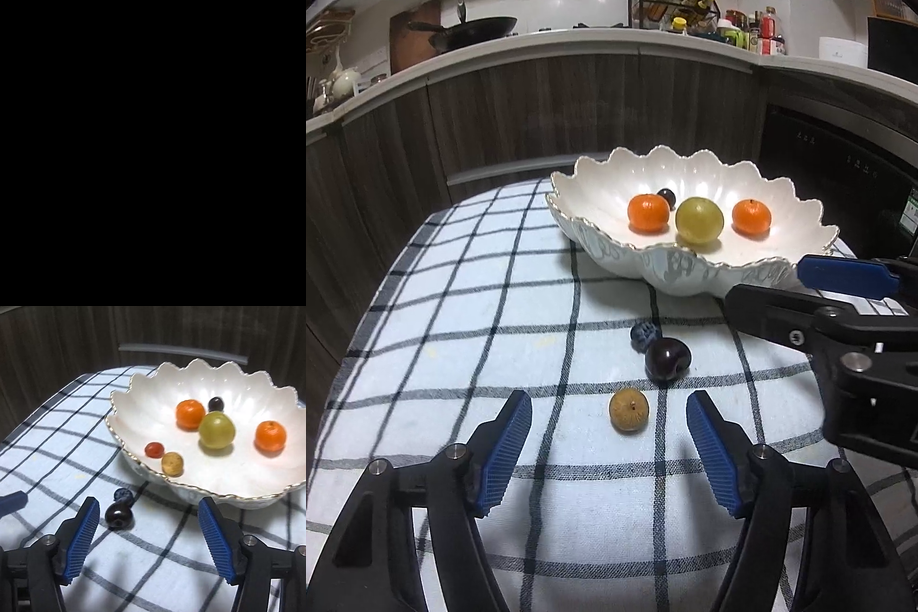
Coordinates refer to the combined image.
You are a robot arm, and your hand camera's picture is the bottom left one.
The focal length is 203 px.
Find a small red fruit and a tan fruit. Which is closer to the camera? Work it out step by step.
Small red fruit: pixel (154, 449), depth ≈ 24.2 cm
Tan fruit: pixel (172, 464), depth ≈ 21.8 cm
Comparison: 21.8 < 24.2
Answer: tan fruit
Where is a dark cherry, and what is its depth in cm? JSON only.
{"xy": [118, 515], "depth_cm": 18.3}
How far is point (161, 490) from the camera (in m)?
0.23
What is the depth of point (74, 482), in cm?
23.8
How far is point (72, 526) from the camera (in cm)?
8.7
